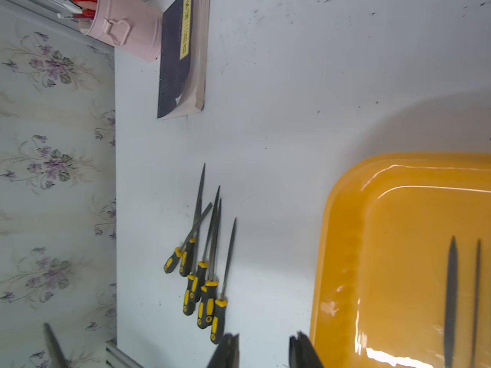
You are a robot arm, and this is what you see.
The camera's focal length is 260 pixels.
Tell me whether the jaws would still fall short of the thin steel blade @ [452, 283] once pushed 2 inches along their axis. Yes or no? yes
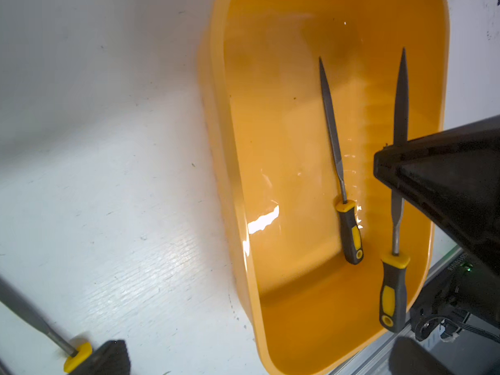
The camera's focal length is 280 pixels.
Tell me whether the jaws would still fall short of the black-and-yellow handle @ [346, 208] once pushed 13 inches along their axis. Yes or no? no
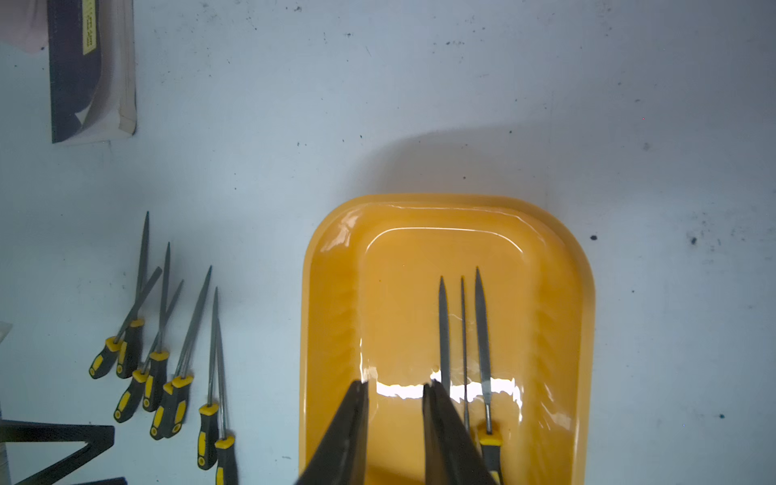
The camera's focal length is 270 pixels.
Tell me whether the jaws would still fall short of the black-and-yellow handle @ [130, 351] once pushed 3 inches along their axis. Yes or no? yes
